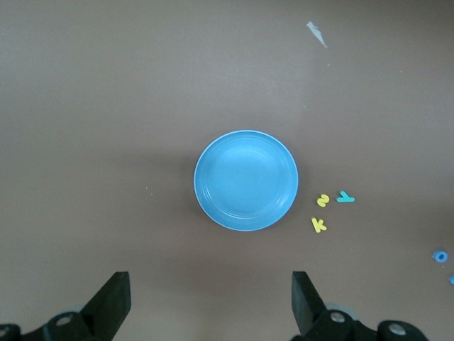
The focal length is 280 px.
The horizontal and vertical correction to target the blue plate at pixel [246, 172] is 4.3 cm right and 3.2 cm up.
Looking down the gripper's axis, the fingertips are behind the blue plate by 37.8 cm.
